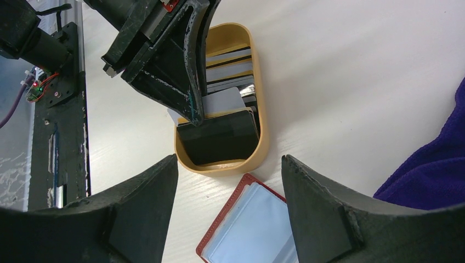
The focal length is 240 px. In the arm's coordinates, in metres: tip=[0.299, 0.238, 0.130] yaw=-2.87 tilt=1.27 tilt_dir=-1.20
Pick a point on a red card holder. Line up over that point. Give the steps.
Red card holder: pixel (247, 179)
Spot straight below the gripper: (263, 185)
Offset right in the picture ≈ -0.019 m
Offset up in the picture ≈ 0.009 m
Picture right, in the arm's axes = (cos(yaw), sin(yaw)) = (cos(-2.87), sin(-2.87)) = (-0.963, -0.268)
Picture up, in the arm's axes = (-sin(yaw), cos(yaw)) = (0.268, -0.963)
Move = offset right × picture right + offset up × picture up = -0.019 × (-0.963, -0.268) + 0.009 × (0.268, -0.963) = (0.021, -0.004) m
Goal = tip + move = (0.299, 0.238) + (0.021, -0.004) = (0.320, 0.234) m
Length of the move = √(0.021² + (-0.004)²) = 0.021 m
Lined up to begin with (within 0.02 m)? 0.021 ≥ 0.02, so no
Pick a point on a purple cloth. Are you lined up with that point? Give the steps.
Purple cloth: pixel (425, 186)
Spot straight below the gripper: (263, 185)
Offset right in the picture ≈ 0.138 m
Offset up in the picture ≈ -0.009 m
Picture right, in the arm's axes = (cos(yaw), sin(yaw)) = (cos(-2.87), sin(-2.87)) = (-0.963, -0.268)
Picture up, in the arm's axes = (-sin(yaw), cos(yaw)) = (0.268, -0.963)
Move = offset right × picture right + offset up × picture up = 0.138 × (-0.963, -0.268) + (-0.009) × (0.268, -0.963) = (-0.135, -0.028) m
Goal = tip + move = (0.299, 0.238) + (-0.135, -0.028) = (0.164, 0.210) m
Length of the move = √((-0.135)² + (-0.028)²) = 0.138 m
Lined up (within 0.02 m)? 0.138 ≥ 0.02, so no
